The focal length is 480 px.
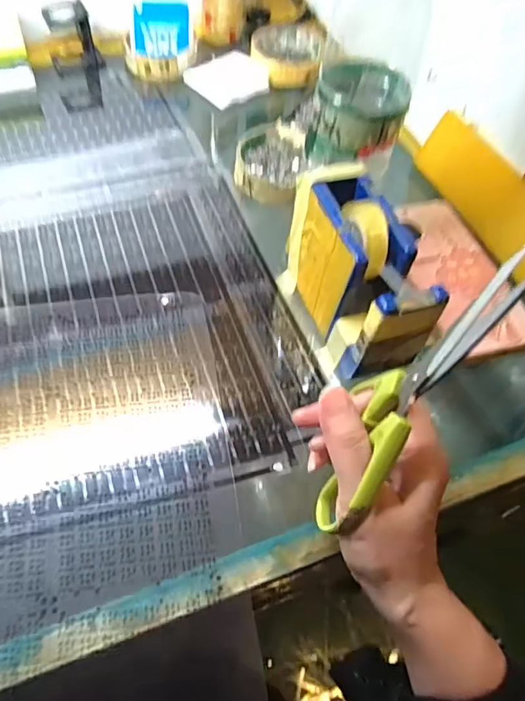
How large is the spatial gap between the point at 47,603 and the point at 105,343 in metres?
0.185

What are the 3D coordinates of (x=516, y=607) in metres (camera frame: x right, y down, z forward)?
(0.555, 0.574, 1.039)

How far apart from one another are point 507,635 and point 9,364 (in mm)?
1206

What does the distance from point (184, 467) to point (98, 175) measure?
31.2cm

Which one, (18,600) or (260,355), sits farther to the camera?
(260,355)

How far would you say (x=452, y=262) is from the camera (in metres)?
0.431

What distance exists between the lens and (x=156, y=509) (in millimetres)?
280

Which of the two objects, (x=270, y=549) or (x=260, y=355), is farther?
(x=260, y=355)

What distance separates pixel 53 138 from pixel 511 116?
41.5 cm

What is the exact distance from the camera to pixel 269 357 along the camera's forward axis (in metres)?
0.361

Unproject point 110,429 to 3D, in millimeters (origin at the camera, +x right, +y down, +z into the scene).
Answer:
(-105, 55, 309)

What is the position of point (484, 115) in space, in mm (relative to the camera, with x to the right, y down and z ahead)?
(185, -194, 478)

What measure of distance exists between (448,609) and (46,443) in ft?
0.854

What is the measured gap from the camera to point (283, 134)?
1.674 feet

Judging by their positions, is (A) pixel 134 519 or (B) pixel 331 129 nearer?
(A) pixel 134 519

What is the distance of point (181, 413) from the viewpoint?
323 millimetres

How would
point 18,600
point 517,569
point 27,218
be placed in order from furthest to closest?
point 517,569
point 27,218
point 18,600

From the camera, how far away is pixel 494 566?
3.533ft

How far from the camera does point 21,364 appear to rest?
0.331 m

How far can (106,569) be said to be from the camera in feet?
0.836

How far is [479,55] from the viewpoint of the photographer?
46.9cm

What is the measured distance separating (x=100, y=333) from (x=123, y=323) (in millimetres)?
19

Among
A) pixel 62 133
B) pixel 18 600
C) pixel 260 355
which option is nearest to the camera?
pixel 18 600
